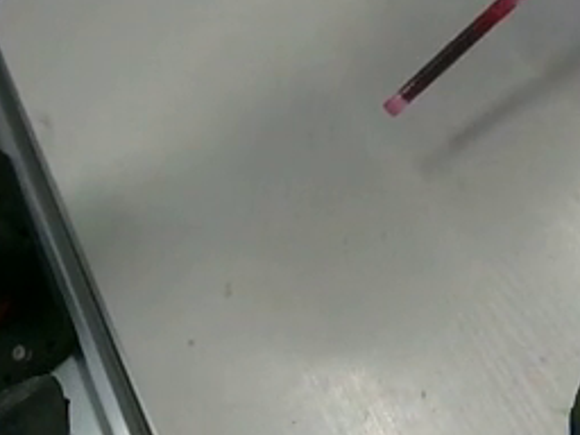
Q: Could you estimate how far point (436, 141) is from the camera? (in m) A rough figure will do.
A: 0.53 meters
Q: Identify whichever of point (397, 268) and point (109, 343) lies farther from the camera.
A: point (109, 343)
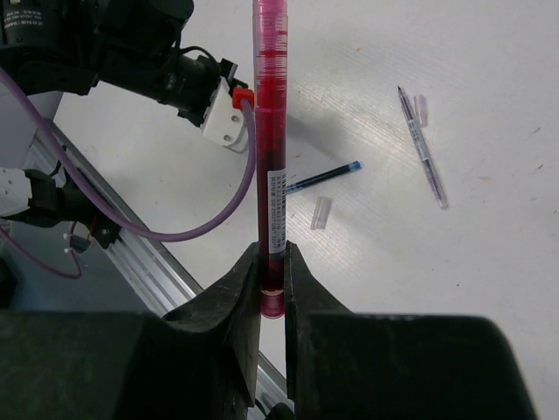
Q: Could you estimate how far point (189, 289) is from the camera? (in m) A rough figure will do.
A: 0.54 meters
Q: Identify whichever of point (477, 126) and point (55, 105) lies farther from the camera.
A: point (55, 105)
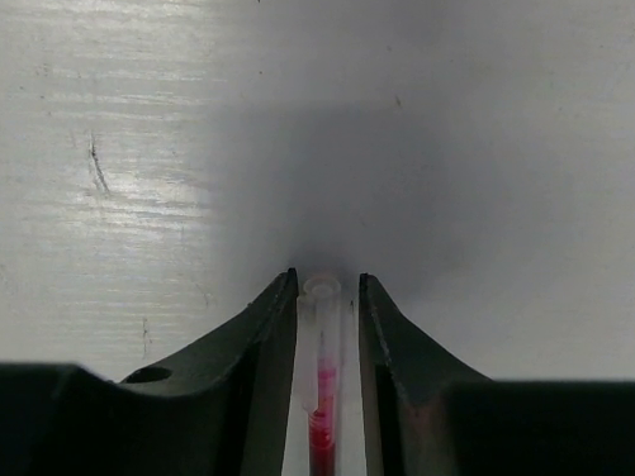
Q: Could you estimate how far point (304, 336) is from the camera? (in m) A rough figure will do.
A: 0.16 meters
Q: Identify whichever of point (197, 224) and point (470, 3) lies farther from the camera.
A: point (197, 224)
